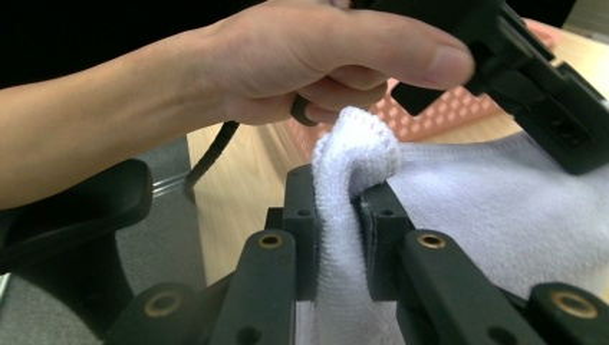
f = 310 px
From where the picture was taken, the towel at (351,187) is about 0.09 m away.
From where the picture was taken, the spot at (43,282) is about 0.33 m away.
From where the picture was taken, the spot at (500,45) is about 0.12 m away.
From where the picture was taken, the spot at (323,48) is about 0.12 m away.
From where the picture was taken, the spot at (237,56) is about 0.14 m away.
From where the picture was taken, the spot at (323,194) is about 0.09 m away.
